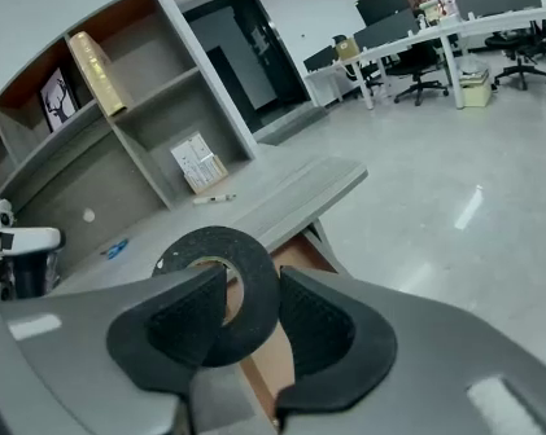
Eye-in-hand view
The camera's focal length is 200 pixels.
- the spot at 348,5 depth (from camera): 2.330 metres.
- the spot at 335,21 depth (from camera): 2.446 metres.
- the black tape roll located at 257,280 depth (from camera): 0.116 metres.
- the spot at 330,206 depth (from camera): 0.238 metres.
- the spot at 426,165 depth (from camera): 1.165 metres.
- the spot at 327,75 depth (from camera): 2.909 metres.
